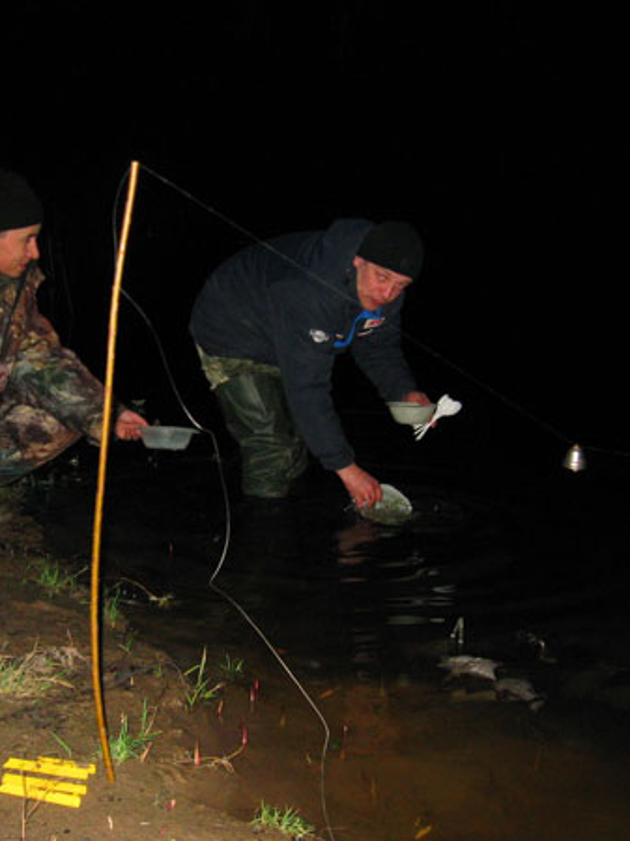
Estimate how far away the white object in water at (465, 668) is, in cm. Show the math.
Opposite edges: (440, 662), (497, 671)
Physical size ≈ 19.5 cm
Apparent size = √((497 - 440)² + (671 - 662)²) = 58 px
Focal length ≈ 980 px
Depth = focal length × physical size / apparent size = 980 × 19.5 / 58 = 329.5 cm
